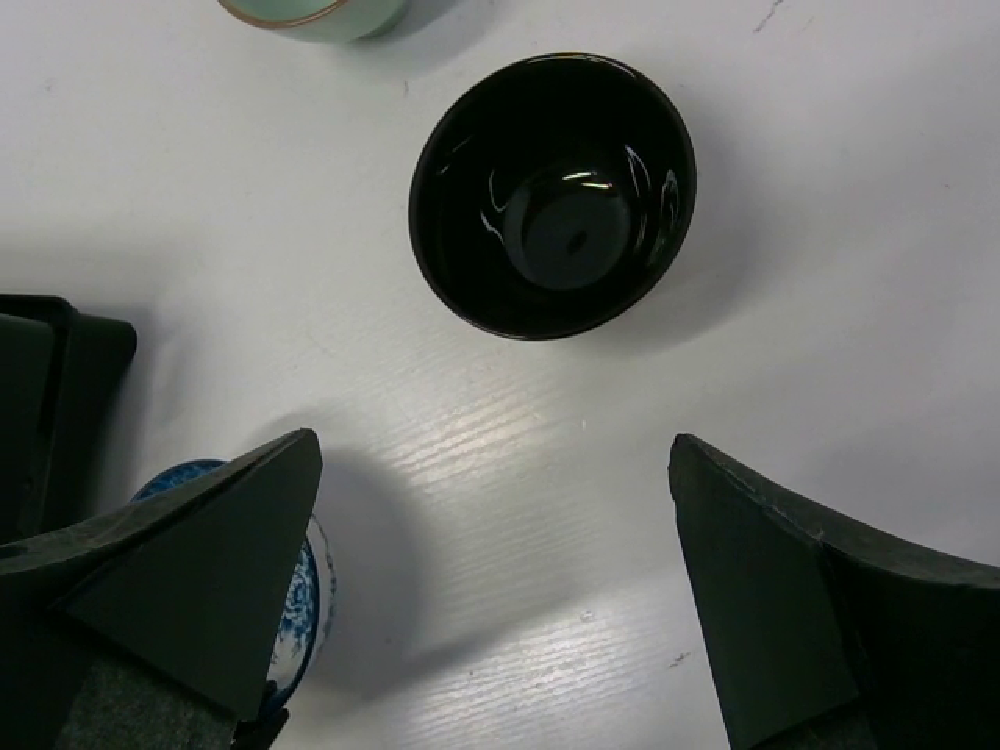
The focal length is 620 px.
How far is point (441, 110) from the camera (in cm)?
31.9
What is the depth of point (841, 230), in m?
0.254
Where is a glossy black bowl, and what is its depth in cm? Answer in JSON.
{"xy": [553, 191], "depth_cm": 27.5}
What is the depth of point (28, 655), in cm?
6.3
